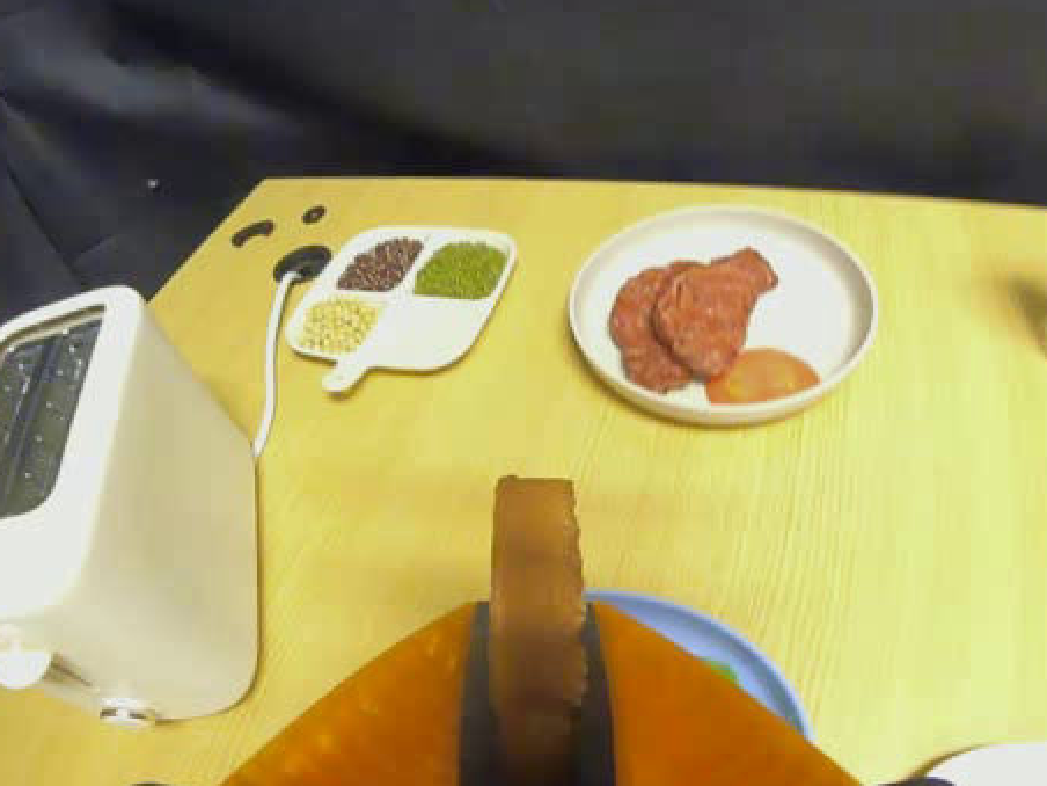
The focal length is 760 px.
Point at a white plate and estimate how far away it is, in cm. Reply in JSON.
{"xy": [818, 304], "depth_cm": 49.1}
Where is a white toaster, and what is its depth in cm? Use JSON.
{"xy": [77, 536], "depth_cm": 24.4}
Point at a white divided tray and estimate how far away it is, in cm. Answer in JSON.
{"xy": [427, 328], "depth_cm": 52.4}
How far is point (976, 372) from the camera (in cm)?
42.7
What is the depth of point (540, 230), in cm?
62.1
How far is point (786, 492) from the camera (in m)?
0.39
